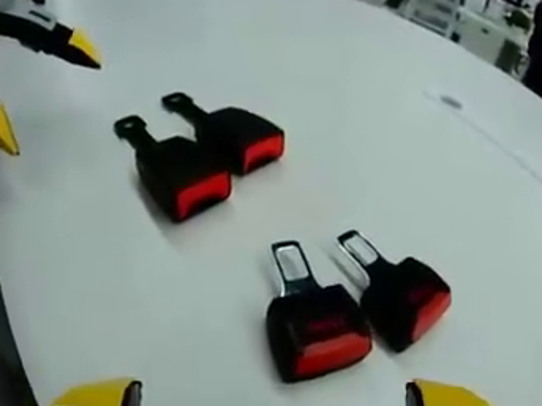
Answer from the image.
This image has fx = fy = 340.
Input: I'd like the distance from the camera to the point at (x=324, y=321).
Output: 17.1 cm from the camera.
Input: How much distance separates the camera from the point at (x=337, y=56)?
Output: The depth is 53.4 cm.
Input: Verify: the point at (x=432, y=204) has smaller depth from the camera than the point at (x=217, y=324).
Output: No
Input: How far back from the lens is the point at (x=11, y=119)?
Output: I'd say 31.7 cm.
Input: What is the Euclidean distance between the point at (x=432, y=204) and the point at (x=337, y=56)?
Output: roughly 35.4 cm
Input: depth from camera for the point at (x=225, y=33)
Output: Close to 55.5 cm.
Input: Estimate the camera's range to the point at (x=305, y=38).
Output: 58.5 cm from the camera.
